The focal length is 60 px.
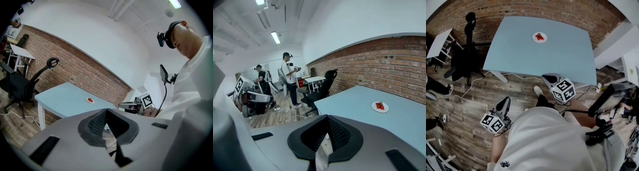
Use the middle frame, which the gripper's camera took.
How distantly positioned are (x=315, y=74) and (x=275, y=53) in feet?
10.369

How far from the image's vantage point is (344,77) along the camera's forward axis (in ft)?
4.101

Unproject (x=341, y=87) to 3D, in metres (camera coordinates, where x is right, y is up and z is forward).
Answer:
(0.534, -0.041, 1.399)

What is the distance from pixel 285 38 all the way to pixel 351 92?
409.0 cm

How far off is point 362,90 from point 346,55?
735 millimetres

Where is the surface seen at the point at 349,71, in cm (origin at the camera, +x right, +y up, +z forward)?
(57.1, 26.9, 108.0)

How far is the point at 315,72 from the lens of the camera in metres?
2.989

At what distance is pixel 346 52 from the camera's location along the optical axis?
1.017 metres

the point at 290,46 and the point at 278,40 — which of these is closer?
the point at 278,40

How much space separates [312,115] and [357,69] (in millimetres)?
1422

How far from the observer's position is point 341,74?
132.4 centimetres

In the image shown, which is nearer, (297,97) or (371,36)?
(371,36)

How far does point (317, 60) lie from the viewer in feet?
8.022

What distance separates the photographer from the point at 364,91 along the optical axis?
0.700 m

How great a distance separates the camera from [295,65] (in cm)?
404.5

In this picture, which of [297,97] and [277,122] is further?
[297,97]

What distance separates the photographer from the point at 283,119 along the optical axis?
1488 mm

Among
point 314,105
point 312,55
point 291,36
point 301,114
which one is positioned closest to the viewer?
point 314,105

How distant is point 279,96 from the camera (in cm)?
315.7

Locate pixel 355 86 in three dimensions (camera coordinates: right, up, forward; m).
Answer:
(0.604, -0.016, 0.930)

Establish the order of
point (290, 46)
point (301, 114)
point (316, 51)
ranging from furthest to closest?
point (290, 46), point (316, 51), point (301, 114)

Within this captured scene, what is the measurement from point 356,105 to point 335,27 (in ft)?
4.421

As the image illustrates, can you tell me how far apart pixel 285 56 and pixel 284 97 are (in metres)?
2.043
